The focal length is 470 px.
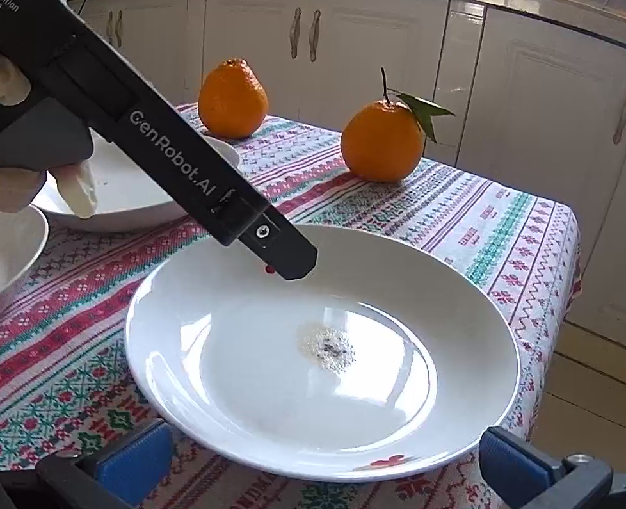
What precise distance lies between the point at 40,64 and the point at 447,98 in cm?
106.1

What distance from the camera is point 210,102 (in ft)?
1.723

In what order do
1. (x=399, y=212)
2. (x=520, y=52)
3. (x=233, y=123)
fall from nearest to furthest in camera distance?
(x=399, y=212) → (x=233, y=123) → (x=520, y=52)

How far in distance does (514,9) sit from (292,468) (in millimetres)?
1031

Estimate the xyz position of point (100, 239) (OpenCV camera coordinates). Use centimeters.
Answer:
(-15.4, -1.4, 32.4)

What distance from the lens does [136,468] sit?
10.4 centimetres

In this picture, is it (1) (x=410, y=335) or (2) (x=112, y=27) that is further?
(2) (x=112, y=27)

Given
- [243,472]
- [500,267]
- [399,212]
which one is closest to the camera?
[243,472]

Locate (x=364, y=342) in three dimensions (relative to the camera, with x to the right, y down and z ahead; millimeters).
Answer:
(27, 45, 243)

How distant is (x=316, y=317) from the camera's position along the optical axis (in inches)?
10.23

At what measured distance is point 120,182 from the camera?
40.4cm

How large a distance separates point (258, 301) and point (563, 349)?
1.097 m

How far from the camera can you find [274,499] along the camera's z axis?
0.163 metres

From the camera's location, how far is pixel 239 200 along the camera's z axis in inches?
6.07

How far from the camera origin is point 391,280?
0.896ft

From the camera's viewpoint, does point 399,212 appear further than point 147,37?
No

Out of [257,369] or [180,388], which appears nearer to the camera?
[180,388]

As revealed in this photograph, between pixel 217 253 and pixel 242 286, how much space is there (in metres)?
0.024

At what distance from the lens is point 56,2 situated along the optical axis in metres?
0.120

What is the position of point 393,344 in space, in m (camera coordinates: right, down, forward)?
(0.042, 0.047, 0.243)

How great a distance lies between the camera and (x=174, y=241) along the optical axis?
0.326 meters

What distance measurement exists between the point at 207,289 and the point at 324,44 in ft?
3.570

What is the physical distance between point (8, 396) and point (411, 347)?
0.207m
